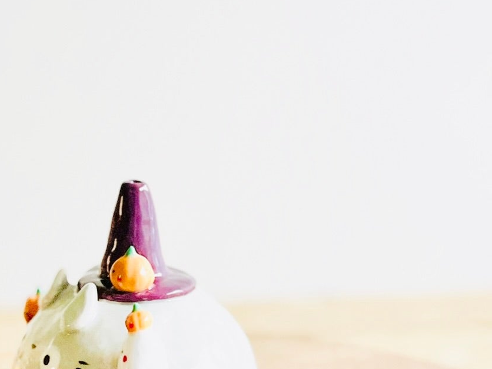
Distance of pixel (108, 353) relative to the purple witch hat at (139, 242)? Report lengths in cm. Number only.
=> 4.3
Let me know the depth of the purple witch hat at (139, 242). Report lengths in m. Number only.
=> 0.500
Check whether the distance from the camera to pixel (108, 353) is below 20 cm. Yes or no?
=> No.
